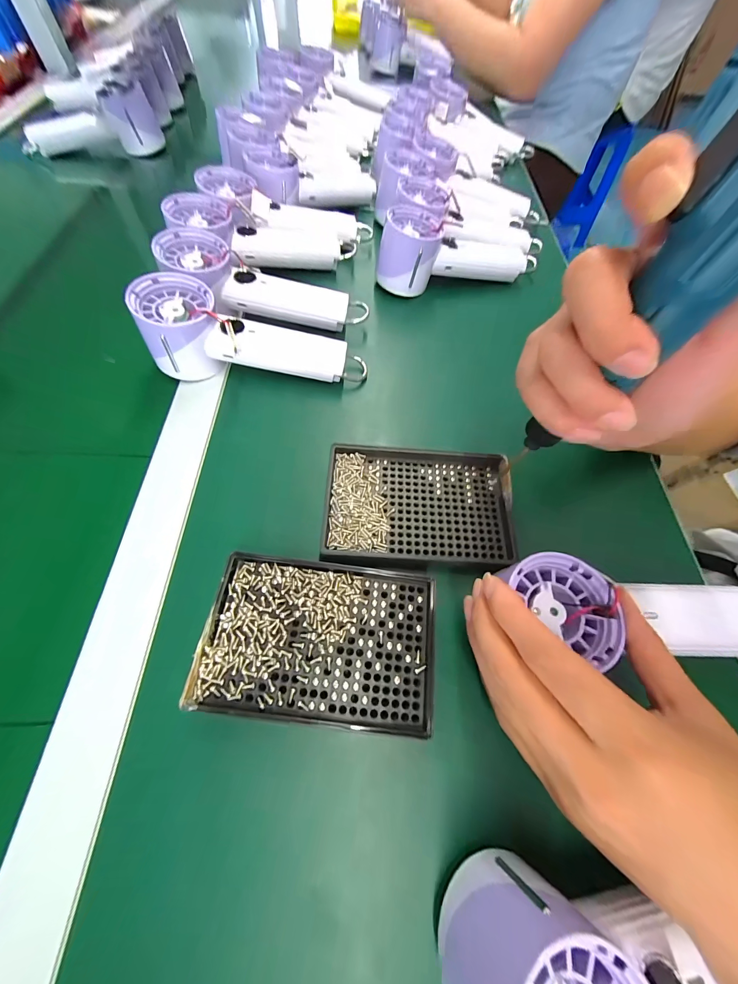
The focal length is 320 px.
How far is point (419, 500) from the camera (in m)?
0.23
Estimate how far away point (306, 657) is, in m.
0.19
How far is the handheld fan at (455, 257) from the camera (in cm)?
37.5
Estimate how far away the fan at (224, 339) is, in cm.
29.9
